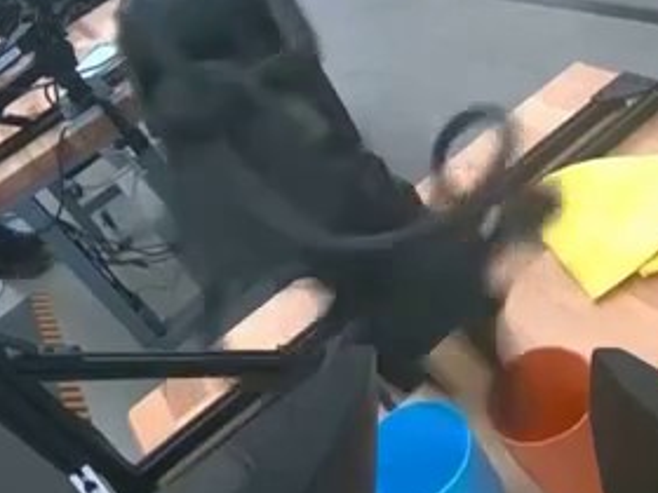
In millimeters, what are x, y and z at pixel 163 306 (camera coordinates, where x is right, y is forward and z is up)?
(-485, 2387, -180)

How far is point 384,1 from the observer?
4.180 meters

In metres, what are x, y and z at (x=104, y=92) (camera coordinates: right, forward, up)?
(-0.550, 2.007, 0.383)

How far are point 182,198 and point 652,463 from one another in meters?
0.227

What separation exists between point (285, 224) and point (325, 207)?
0.070 ft

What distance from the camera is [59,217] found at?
6.838 feet

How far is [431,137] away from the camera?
115.04 inches

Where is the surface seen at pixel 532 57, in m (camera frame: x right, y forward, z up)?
(0.811, 3.001, 0.753)

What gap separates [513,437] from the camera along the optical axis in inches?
19.10

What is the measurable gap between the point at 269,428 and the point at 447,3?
3939mm

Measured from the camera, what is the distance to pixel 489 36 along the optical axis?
3.318 meters

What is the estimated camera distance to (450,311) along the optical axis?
330 millimetres

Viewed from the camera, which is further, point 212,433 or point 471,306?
point 212,433

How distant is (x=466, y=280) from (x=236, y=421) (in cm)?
55.0

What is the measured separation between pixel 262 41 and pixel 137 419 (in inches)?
27.39

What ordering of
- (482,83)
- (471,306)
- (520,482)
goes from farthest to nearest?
(482,83) > (520,482) > (471,306)

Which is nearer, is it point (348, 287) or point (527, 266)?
point (348, 287)

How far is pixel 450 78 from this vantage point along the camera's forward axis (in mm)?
3205

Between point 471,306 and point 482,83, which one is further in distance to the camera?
point 482,83

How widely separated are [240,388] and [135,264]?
5.759 ft

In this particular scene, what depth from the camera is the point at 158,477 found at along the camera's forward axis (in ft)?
2.689

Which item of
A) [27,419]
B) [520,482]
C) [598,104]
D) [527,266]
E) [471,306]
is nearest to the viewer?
[471,306]

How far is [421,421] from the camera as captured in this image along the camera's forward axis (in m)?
0.549
